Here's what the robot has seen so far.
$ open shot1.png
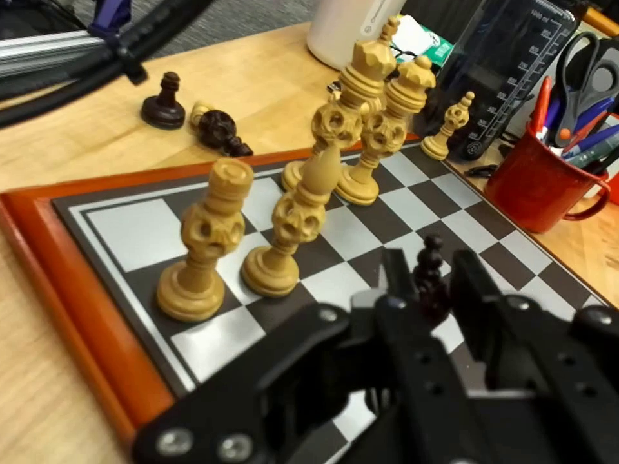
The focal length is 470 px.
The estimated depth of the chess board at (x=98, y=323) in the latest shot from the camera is 20.3 cm.
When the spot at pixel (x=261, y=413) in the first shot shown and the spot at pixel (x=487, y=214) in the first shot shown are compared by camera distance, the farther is the spot at pixel (x=487, y=214) in the first shot shown.
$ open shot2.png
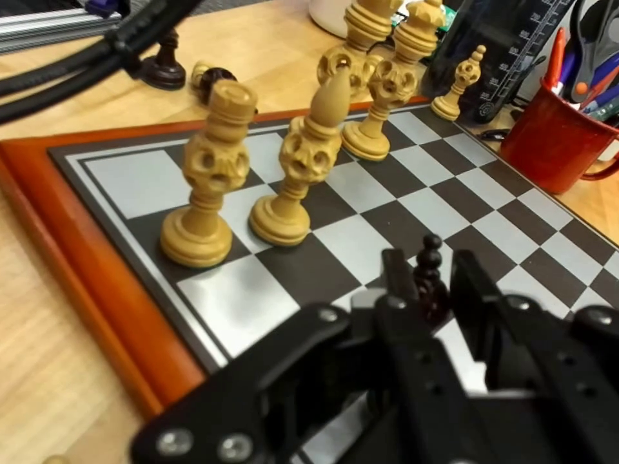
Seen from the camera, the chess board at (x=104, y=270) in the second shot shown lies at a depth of 19.0 cm.
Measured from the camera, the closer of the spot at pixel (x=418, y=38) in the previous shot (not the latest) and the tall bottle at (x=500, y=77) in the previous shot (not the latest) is the tall bottle at (x=500, y=77) in the previous shot (not the latest).
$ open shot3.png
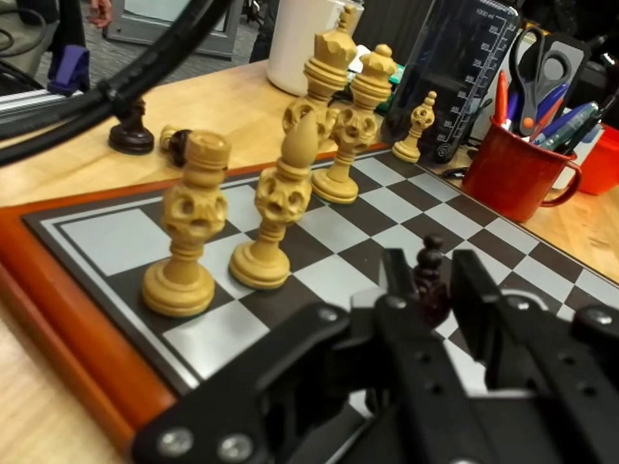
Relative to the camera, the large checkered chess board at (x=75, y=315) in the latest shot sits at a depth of 19.2 cm.
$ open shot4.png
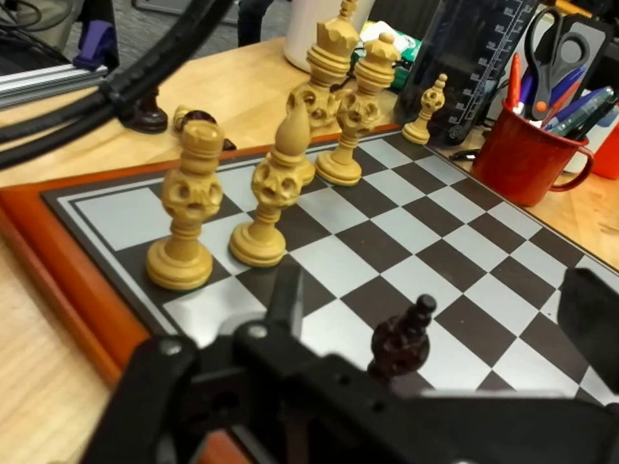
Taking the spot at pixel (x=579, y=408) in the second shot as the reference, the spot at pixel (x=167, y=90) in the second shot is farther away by 25.9 cm.
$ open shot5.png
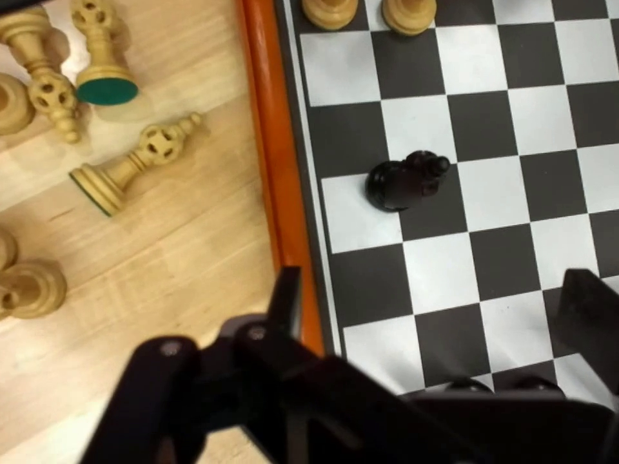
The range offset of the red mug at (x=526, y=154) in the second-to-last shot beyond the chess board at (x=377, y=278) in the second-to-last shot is 16.4 cm.
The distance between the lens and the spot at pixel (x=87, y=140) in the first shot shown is 31.0 cm.
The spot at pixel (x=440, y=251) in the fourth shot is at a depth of 31.7 cm.
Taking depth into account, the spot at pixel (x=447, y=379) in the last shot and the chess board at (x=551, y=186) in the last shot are 12.7 cm apart.
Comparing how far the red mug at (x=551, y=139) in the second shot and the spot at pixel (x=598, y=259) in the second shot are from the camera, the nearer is the spot at pixel (x=598, y=259) in the second shot.
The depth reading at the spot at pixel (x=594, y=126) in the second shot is 39.1 cm.
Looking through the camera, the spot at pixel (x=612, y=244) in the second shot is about 36.3 cm away.
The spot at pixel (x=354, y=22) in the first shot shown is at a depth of 52.7 cm.
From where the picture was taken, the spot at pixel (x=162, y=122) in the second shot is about 30.7 cm away.
